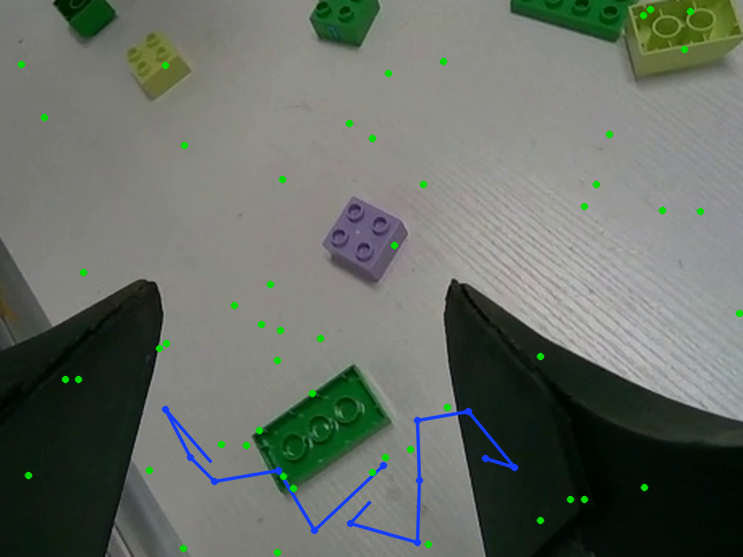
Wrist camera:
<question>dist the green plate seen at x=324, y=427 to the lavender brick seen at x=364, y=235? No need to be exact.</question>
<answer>4 inches.</answer>
